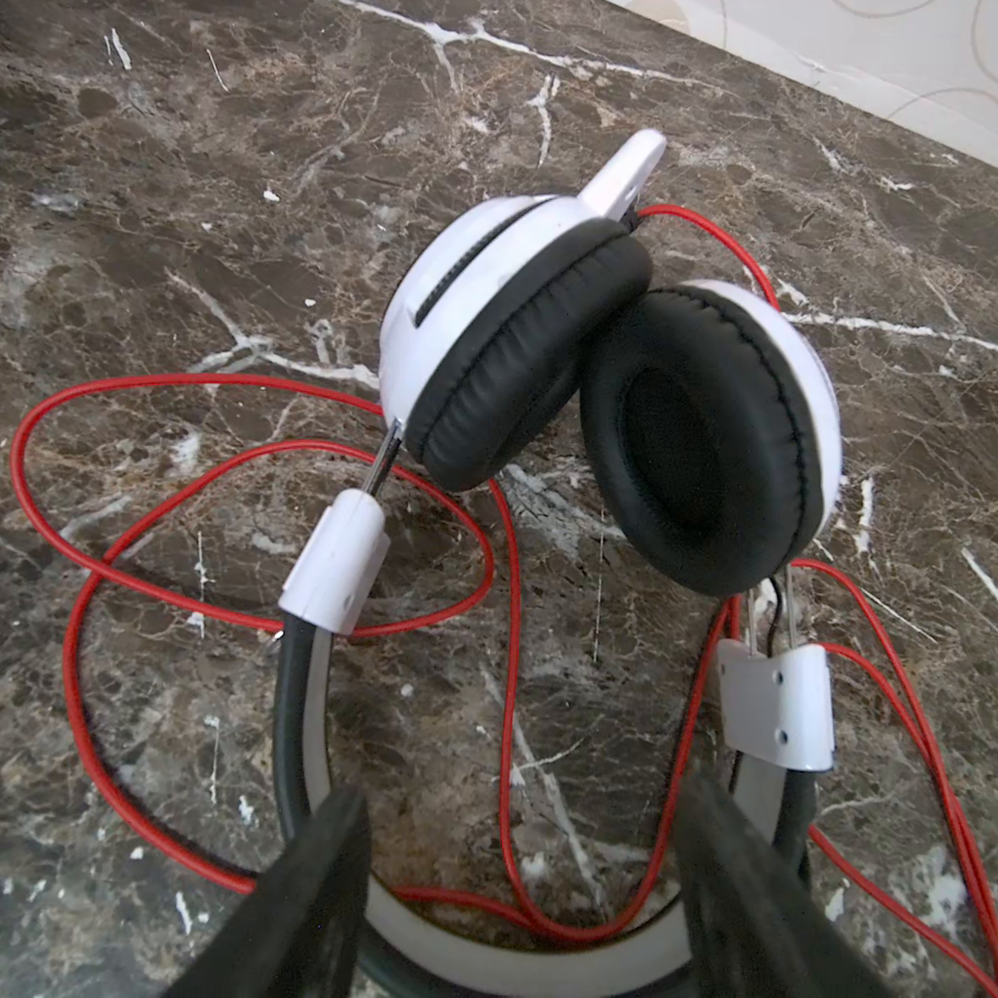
Q1. Suppose the image is cut down the middle and the two halves trade places. Would the earcup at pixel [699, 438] then sit in the right-hand half?
[a] yes [b] no
A1. b

Q2. To keep the earcup from colliding with the white slider housing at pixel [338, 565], which sideways direction in the image should it not be moved, right or left?
[a] left [b] right
A2. a

Q3. Picture a shutter sliding down over the image from the top. Which gets covered first: the white-and-black headset or the white slider housing?
[a] the white slider housing [b] the white-and-black headset
A3. b

Q4. Gripper's trailing side when heading for the white slider housing, camera view: left or right?
[a] left [b] right
A4. b

Q5. Viewed upside down, would the white slider housing look lower in the photo than the white-and-black headset?
[a] no [b] yes
A5. a

